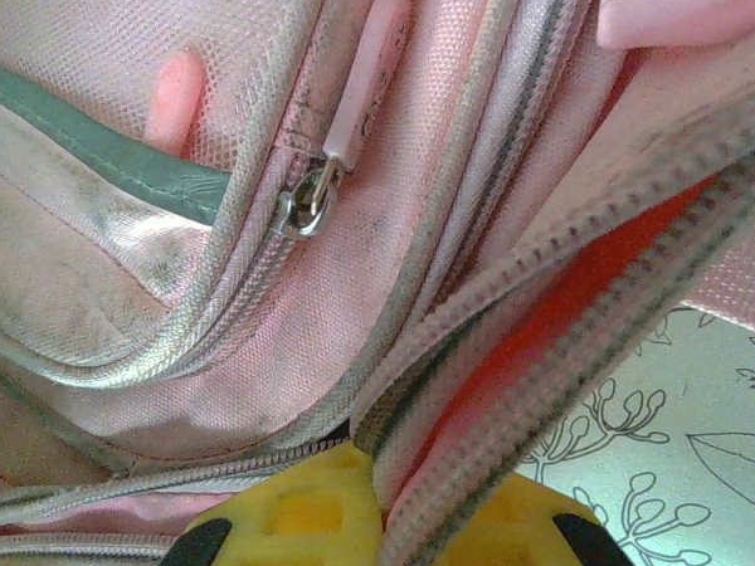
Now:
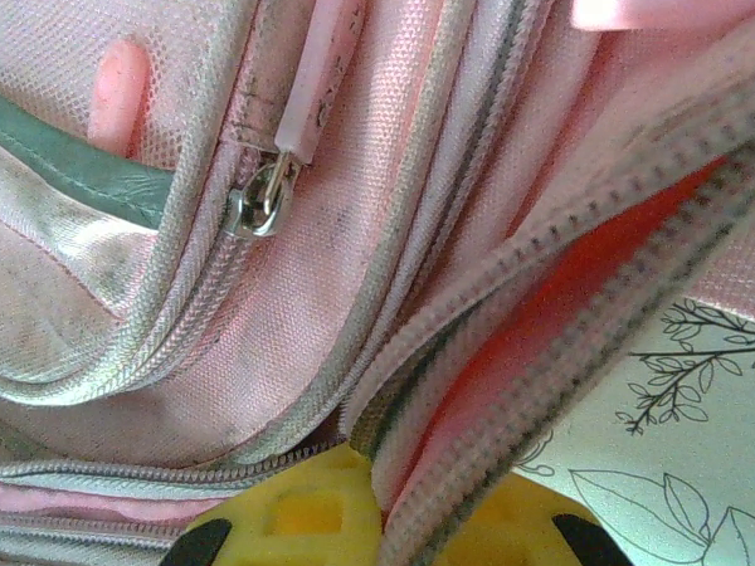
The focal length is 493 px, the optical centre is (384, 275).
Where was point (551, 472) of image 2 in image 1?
[666, 438]
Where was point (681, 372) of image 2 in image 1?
out of view
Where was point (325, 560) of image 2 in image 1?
on the gripper
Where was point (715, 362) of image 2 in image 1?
out of view
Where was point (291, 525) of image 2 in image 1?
on the gripper
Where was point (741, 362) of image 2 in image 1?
out of view
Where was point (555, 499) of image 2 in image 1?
on the gripper
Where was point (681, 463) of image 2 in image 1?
out of view
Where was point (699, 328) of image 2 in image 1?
out of view
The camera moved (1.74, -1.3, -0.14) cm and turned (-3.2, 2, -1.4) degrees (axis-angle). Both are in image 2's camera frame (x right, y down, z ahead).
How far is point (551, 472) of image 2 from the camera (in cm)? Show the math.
Same point in image 1: (666, 438)
Lens distortion: small
Without the rotation = (666, 438) rotated by (3.2, -2, 1.4) degrees = (636, 412)
Parallax in x = 636 − 551 = 85 px
Pixels from centre = 636 − 384 = 252 px
Depth = (focal length × move right − pixels from centre × move ahead) ÷ parallax = (493 × 1.74 − 252 × (-0.14)) ÷ 85 = (857.82 − (-35.28)) ÷ 85 = 893.1 ÷ 85 = 10.5 cm
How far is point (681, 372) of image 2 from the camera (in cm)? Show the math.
Same point in image 1: out of view, so can't triangulate
Depth by eye ≈ 9.2 cm
